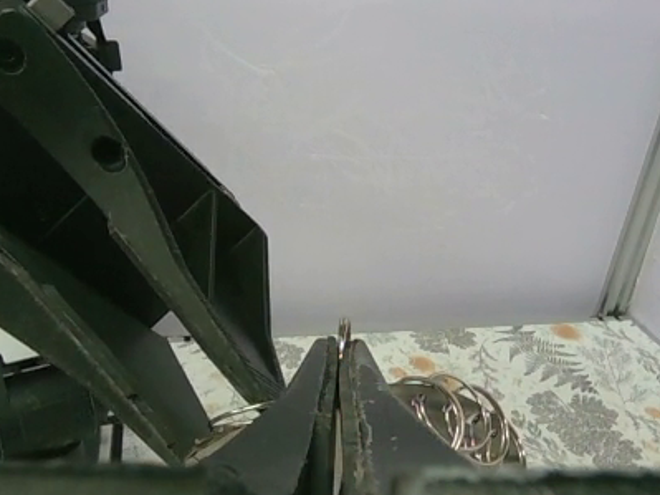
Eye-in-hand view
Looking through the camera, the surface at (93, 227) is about one hundred eighty-seven millimetres away.
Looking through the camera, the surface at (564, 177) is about eight hundred eighty-five millimetres away.
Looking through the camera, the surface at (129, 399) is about one hundred sixty-four millimetres away.
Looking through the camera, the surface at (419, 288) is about nine hundred nine millimetres away.
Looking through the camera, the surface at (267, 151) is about seven hundred seventy-five millimetres away.
